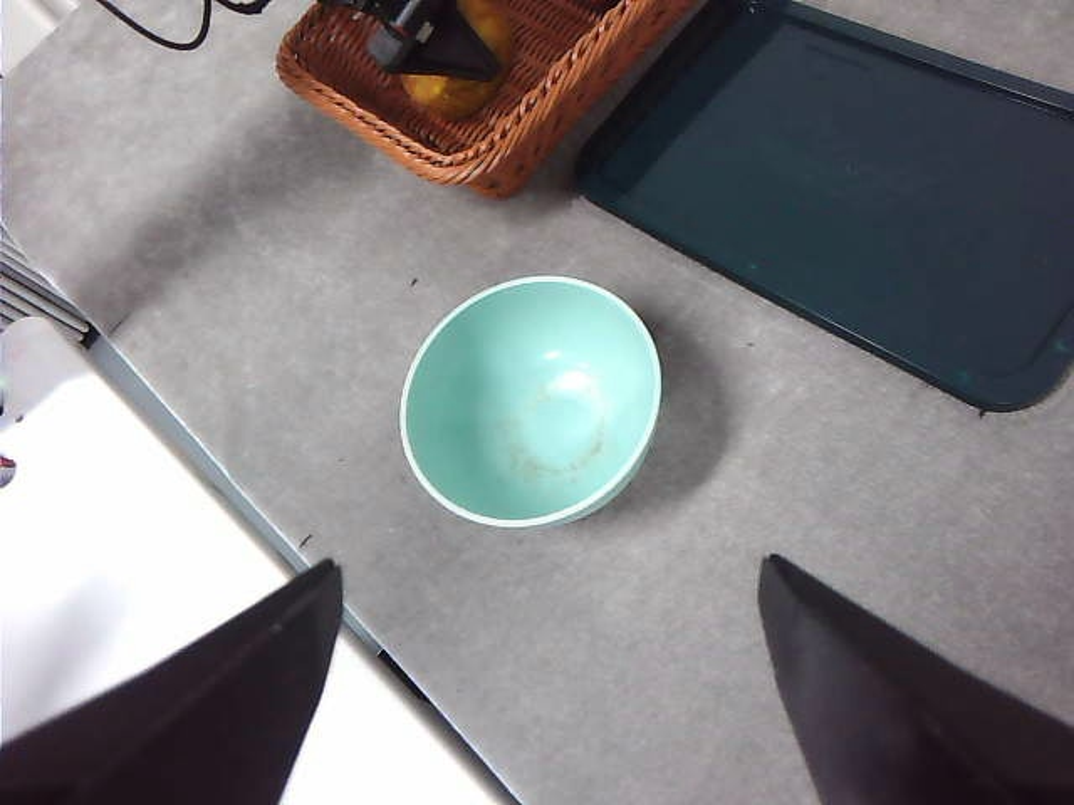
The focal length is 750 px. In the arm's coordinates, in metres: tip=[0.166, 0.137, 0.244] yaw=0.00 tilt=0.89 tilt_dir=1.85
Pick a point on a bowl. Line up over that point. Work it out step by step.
Bowl: pixel (531, 393)
Spot straight below the gripper: (717, 709)
Gap right in the picture ≈ -0.078 m
Gap up in the picture ≈ 0.150 m
Picture right, in the arm's axes = (cos(yaw), sin(yaw)) = (cos(0.00), sin(0.00)) = (1.000, 0.000)
Picture up, in the arm's axes = (-sin(yaw), cos(yaw)) = (0.000, 1.000)
Move = gap right * picture right + gap up * picture up = -0.078 * (1.000, 0.000) + 0.150 * (0.000, 1.000) = (-0.078, 0.150) m
Goal = tip + move = (0.166, 0.137) + (-0.078, 0.150) = (0.088, 0.287) m
Length of the move = sqrt((-0.078)^2 + 0.150^2) = 0.169 m
Lined up to begin with (within 0.02 m)? 0.169 >= 0.02, so no
